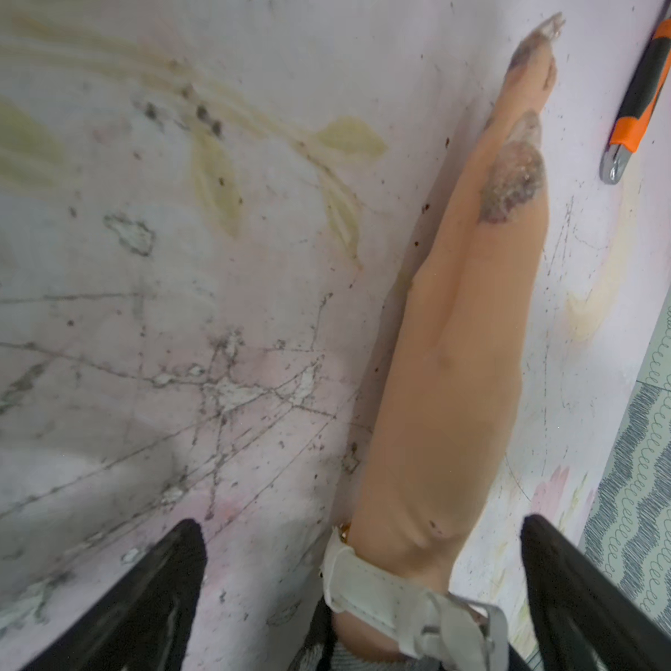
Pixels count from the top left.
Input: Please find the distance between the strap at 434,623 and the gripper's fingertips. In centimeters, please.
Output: about 3.5 centimeters
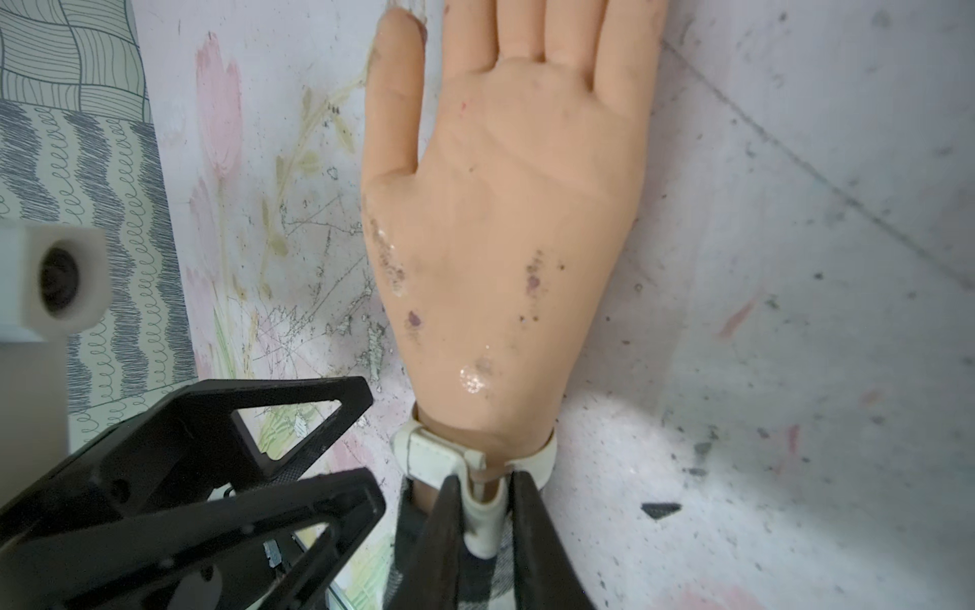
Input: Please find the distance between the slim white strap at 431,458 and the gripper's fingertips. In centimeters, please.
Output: about 1.8 centimeters
